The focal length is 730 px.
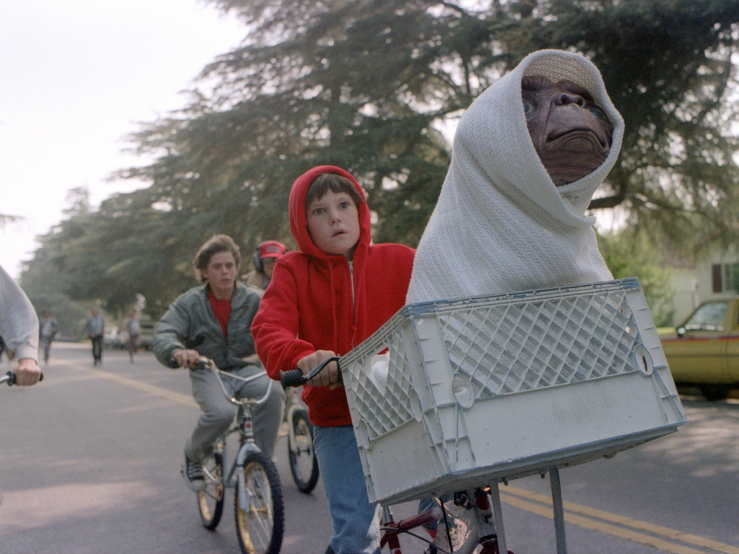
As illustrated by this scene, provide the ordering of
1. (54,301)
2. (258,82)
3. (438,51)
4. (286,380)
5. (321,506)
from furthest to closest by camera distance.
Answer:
(54,301) > (258,82) > (438,51) > (321,506) > (286,380)

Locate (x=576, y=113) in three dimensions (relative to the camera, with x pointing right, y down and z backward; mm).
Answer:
(550, -435, -1943)

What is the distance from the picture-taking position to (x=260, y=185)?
18.3m

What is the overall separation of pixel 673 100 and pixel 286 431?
29.8 feet

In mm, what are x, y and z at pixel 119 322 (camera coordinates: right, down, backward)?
(-17908, 3263, -52544)

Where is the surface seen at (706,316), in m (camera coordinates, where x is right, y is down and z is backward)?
(4.96, 0.58, -10.76)

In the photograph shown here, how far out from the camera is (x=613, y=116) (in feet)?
6.56

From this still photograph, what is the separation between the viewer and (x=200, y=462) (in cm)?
508

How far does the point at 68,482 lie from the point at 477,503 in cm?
554

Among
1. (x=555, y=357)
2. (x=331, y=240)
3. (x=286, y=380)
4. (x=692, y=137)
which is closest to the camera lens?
(x=555, y=357)

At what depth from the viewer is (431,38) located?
16.5 metres

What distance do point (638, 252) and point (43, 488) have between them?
13.7 m

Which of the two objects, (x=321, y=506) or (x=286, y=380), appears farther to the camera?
(x=321, y=506)

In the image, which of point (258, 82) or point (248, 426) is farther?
point (258, 82)

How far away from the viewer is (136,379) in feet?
60.4

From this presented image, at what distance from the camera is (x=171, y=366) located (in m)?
4.80

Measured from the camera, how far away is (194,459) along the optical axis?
16.5 ft

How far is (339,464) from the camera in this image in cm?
256

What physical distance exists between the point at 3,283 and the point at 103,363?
83.0ft

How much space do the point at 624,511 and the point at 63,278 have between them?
58.9 metres

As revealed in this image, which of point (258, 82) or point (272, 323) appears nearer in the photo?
point (272, 323)

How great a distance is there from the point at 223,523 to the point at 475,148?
4.24 meters

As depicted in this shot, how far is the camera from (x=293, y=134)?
19.4 m
